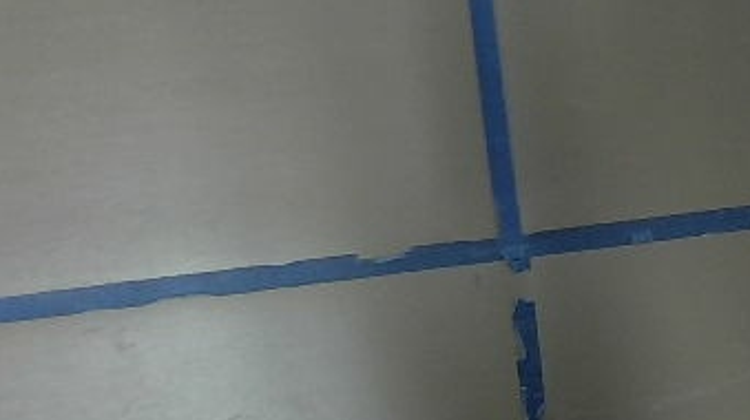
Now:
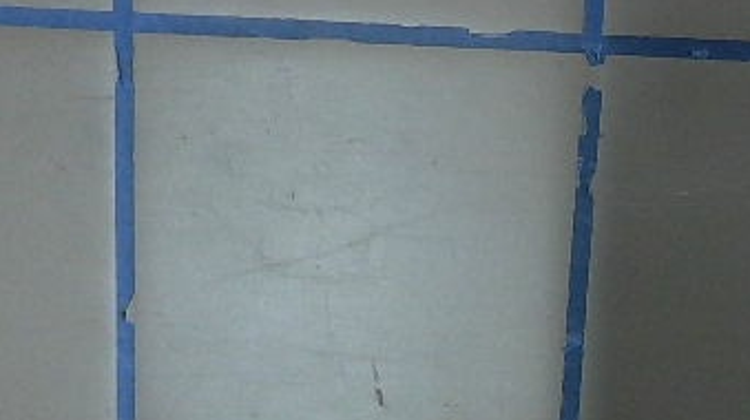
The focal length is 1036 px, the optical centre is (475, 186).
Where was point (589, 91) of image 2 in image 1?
[519, 305]
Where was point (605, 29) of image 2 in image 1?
[524, 228]
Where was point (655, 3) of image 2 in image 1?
[579, 186]
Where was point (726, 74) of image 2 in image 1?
[679, 255]
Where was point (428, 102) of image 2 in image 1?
[320, 355]
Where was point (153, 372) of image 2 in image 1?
out of view
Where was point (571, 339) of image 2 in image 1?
out of view
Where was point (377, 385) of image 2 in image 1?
out of view
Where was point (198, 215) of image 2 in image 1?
out of view
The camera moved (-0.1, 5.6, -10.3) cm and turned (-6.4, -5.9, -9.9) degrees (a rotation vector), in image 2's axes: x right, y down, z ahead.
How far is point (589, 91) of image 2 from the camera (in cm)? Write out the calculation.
Same point in image 1: (519, 305)
Lens distortion: small
With the camera's turn undone = (519, 305) rotated by (6.4, 5.9, 9.9) degrees = (614, 205)
Shift in y = 205 - 91 = 114 px
Pixels from centre = 205 - 186 = 19 px
Depth = (focal length × move down - pixels from centre × move ahead) / shift = (1036 × 5.6 - 19 × (-10.3)) / 114 = (5801.6 - (-195.7)) / 114 = 5997.3 / 114 = 52.6 cm
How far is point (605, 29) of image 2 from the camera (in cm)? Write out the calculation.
Same point in image 1: (524, 228)
Lens distortion: small
With the camera's turn undone = (524, 228) rotated by (6.4, 5.9, 9.9) degrees = (634, 130)
Shift in y = 130 - 29 = 101 px
Pixels from centre = 130 - 186 = -56 px
Depth = (focal length × move down - pixels from centre × move ahead) / shift = (1036 × 5.6 - (-56) × (-10.3)) / 101 = (5801.6 - 576.8) / 101 = 5224.8 / 101 = 51.7 cm
